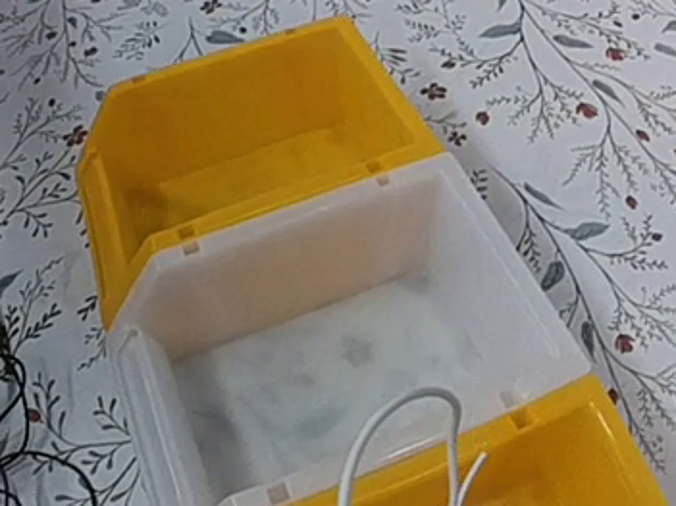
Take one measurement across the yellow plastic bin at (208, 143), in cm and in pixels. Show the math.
True size ≈ 17.7 cm
Opposite edges: (87, 220), (379, 65)
Size in pixels = √((379 − 87)² + (220 − 65)²) = 331 px
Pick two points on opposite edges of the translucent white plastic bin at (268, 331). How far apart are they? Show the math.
True size ≈ 18.1 cm
Opposite edges: (132, 428), (513, 248)
Size in pixels = √((513 − 132)² + (428 − 248)²) = 421 px
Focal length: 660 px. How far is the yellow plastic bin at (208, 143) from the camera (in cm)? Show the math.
Depth = focal length × true size ÷ size in pixels = 660 × 17.7 ÷ 331 = 35.3 cm
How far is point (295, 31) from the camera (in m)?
0.351
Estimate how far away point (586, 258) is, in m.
0.349
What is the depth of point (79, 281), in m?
0.362
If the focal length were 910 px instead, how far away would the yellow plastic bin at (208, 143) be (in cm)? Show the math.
Depth = focal length × true size ÷ size in pixels = 910 × 17.7 ÷ 331 = 48.7 cm
